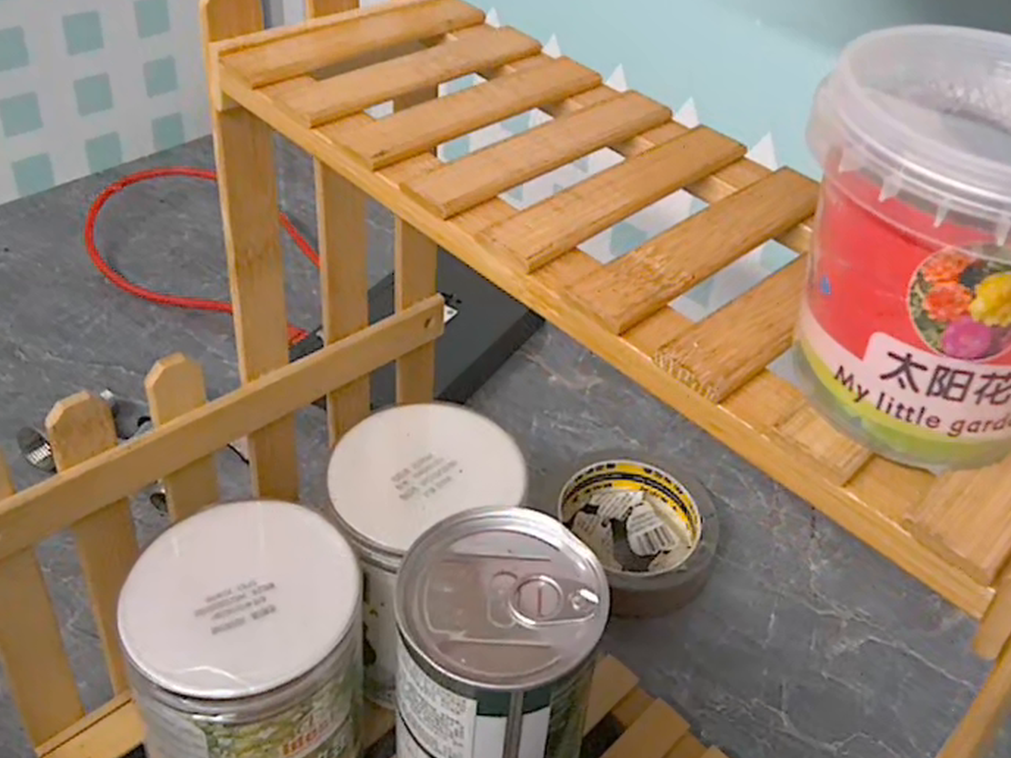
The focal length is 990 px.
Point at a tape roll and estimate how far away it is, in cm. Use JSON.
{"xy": [641, 511], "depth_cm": 56.9}
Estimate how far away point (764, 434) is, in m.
0.219
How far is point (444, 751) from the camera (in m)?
0.346
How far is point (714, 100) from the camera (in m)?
0.647
